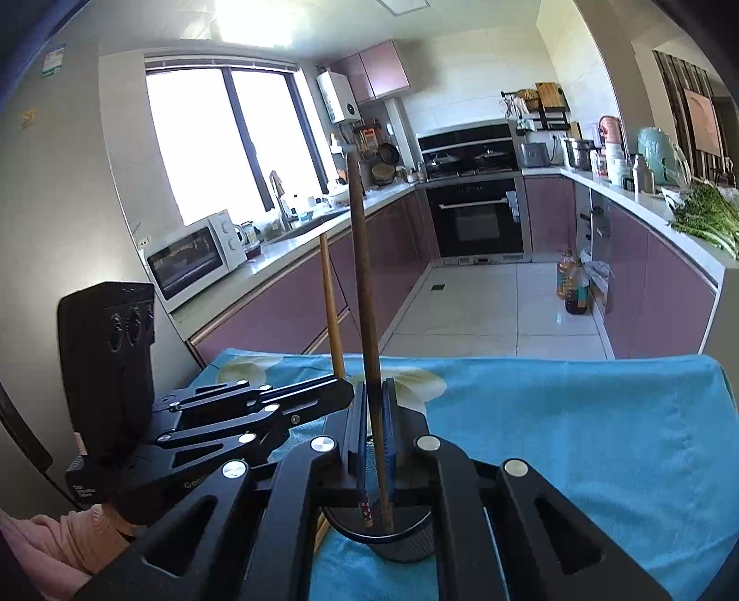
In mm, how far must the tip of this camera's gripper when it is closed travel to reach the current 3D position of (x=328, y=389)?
33

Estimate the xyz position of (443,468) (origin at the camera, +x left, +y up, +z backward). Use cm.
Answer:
(-1.9, -4.0, -6.8)

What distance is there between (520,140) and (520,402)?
8.716ft

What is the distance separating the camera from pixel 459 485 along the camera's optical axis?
2.39 inches

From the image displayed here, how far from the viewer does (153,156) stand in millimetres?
863

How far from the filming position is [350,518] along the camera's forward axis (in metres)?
0.153

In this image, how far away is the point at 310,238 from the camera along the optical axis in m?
1.138

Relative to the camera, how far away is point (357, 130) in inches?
92.03

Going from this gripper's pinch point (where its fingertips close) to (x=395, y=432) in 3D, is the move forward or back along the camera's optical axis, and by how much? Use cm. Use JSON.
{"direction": "back", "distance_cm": 4.3}

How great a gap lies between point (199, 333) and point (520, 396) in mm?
776

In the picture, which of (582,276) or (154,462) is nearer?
(154,462)

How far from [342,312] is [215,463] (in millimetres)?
1231

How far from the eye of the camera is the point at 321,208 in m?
1.965

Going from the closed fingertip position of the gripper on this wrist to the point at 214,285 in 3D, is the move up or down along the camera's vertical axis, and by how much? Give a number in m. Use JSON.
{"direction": "up", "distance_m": 0.167}

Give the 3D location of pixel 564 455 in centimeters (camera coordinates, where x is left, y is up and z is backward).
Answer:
(-18.8, -13.2, -20.6)

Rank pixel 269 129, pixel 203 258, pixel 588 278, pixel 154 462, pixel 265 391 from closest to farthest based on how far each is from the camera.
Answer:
1. pixel 154 462
2. pixel 265 391
3. pixel 203 258
4. pixel 588 278
5. pixel 269 129

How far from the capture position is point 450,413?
0.997 feet

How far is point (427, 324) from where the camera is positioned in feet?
6.016

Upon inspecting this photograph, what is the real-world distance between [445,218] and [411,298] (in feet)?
2.554

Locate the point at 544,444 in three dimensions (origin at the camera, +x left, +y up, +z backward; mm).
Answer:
(-173, -124, -226)

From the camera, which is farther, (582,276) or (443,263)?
(443,263)

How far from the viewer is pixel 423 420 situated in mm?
94

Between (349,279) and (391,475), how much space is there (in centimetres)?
132.1

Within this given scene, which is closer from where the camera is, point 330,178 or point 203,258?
point 203,258

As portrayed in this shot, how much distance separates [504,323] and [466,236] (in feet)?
3.282

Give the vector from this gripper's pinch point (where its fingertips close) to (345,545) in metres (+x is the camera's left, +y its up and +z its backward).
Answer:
(0.025, -0.174, -0.074)

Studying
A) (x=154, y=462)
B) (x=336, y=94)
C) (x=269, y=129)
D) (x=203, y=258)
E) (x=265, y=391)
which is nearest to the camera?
(x=154, y=462)
